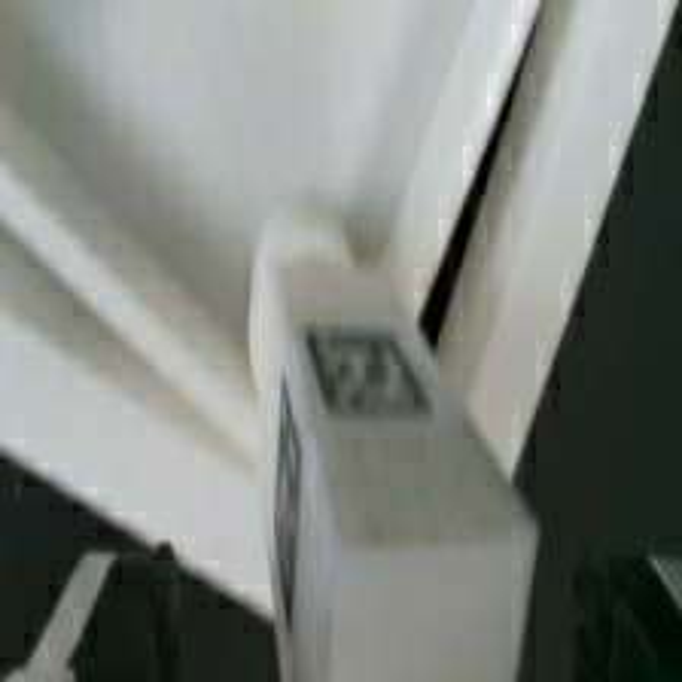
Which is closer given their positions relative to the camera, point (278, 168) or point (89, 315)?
point (89, 315)

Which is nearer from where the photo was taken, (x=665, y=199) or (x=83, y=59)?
(x=83, y=59)

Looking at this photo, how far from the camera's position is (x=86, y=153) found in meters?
0.142

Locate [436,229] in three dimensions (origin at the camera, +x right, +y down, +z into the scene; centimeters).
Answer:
(2.7, -1.8, 14.4)

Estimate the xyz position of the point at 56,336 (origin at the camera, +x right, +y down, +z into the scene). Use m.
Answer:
(-0.075, 0.000, 0.125)

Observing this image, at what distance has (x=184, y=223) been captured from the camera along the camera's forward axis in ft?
0.490

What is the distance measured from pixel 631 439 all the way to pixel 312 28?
0.151 metres

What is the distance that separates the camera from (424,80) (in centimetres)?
15.1

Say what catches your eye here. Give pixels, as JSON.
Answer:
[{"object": "leg", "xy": [372, 427]}]

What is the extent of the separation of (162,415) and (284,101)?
0.063 m

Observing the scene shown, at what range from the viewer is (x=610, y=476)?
0.193 meters

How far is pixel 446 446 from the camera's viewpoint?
88 millimetres

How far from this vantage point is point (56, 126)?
5.47 inches

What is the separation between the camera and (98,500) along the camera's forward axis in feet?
0.446

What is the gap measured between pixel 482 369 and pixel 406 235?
3.3cm

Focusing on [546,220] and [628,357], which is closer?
[546,220]

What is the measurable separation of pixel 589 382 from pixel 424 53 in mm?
96

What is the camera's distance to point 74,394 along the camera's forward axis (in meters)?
0.128
